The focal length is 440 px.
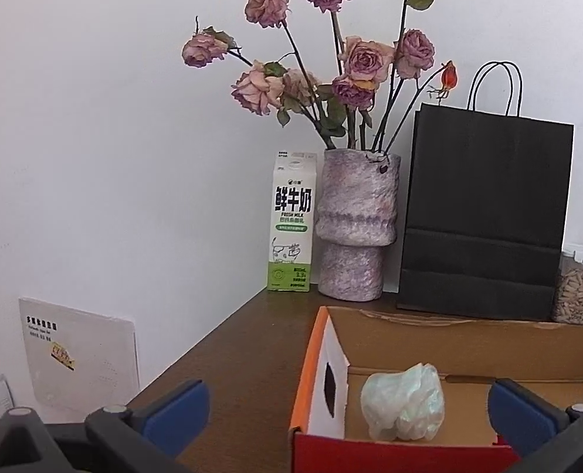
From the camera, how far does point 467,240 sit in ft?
2.103

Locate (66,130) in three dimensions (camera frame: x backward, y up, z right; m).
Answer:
(-0.952, 0.265, -0.554)

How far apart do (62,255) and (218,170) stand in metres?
0.485

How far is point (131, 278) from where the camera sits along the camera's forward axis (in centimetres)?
94.7

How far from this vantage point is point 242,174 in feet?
2.776

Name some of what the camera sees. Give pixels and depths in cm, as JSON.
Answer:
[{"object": "pale crumpled bag", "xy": [402, 401], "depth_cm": 29.4}]

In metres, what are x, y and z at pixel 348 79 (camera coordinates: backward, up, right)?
(-0.567, 0.215, 0.073)

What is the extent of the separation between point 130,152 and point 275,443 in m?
0.766

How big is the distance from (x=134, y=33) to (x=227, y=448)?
898 millimetres

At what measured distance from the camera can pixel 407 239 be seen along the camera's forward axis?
26.25 inches

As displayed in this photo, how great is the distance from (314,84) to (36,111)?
0.771 metres

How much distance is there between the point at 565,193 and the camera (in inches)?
22.85

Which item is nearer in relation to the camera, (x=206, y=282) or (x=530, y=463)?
(x=530, y=463)

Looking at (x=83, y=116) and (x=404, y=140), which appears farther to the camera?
(x=83, y=116)

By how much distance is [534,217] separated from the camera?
60.5 centimetres

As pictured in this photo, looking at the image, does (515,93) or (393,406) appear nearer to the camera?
(393,406)

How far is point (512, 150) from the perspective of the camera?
61.3 centimetres

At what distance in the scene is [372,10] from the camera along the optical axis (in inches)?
29.17
